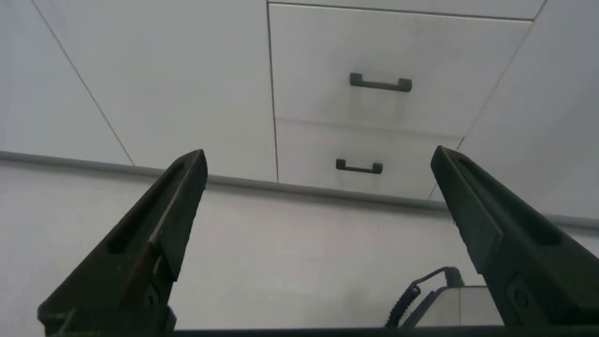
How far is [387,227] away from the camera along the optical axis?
0.824 metres

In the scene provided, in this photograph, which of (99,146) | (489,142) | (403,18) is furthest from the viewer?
(99,146)

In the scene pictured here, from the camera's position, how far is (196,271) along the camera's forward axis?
72.3cm

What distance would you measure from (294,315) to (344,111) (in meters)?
0.453

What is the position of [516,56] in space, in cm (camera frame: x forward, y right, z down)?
(45.7, 32.6, -17.4)

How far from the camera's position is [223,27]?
1.537ft

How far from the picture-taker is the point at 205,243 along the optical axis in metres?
0.766

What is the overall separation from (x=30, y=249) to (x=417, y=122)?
936 mm

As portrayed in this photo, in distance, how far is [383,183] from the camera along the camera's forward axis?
731 millimetres

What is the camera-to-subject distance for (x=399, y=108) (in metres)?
0.551

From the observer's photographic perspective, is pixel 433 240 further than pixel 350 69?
Yes

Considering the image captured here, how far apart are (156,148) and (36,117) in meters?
0.264

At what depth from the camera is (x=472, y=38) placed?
441mm

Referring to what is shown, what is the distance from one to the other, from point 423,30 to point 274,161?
398 millimetres

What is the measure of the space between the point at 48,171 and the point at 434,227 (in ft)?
3.646

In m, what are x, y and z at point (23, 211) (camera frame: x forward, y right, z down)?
(0.808, -0.731, 0.102)

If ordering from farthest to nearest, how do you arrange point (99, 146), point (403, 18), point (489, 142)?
point (99, 146), point (489, 142), point (403, 18)

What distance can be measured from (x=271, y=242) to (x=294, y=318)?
18.8cm

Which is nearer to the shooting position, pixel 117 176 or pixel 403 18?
pixel 403 18

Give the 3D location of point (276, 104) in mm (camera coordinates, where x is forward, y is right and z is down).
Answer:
(575, -42, -127)

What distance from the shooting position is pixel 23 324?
0.655m

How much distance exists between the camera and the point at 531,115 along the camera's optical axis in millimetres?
539

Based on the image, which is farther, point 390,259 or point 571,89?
point 390,259
